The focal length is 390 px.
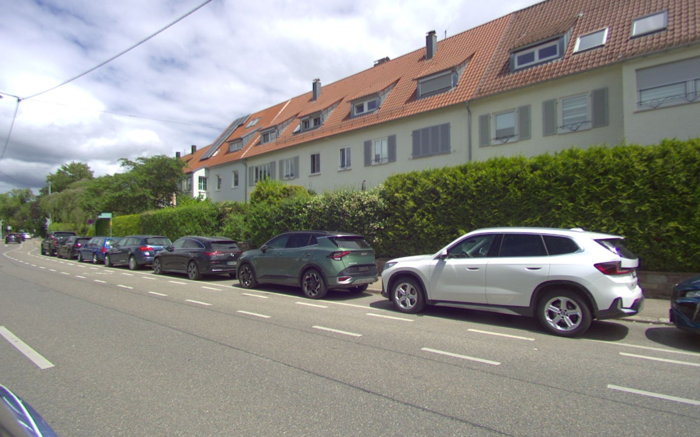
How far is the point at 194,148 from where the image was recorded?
181 feet

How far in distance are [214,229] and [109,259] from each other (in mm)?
6449

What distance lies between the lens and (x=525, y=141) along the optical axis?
17.7 meters

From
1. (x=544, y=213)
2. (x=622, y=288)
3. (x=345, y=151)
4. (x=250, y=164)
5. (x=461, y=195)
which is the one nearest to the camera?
(x=622, y=288)

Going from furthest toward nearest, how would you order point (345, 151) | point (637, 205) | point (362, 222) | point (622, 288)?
point (345, 151), point (362, 222), point (637, 205), point (622, 288)

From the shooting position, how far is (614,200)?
894 cm

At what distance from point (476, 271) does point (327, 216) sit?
7.66 m

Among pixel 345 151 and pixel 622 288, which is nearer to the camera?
pixel 622 288

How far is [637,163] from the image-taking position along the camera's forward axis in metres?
8.68

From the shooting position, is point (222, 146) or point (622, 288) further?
point (222, 146)

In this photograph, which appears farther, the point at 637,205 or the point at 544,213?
the point at 544,213

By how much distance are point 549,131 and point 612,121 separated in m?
2.22

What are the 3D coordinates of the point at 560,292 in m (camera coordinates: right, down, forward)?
(3.12, 1.06, 5.87)

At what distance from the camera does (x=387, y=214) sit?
12778 millimetres

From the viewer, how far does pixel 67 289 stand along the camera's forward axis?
32.4 ft

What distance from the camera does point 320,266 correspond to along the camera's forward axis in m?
9.13

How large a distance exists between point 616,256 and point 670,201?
394 centimetres

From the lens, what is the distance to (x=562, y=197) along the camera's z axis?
941cm

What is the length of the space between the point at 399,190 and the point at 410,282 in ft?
16.7

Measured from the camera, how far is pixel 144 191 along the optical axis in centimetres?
3118

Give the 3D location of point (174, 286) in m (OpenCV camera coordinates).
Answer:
(-5.08, 1.91, 11.03)

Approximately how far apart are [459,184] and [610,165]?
11.5 ft

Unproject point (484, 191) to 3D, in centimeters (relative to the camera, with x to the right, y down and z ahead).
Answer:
(360, -71, 1054)
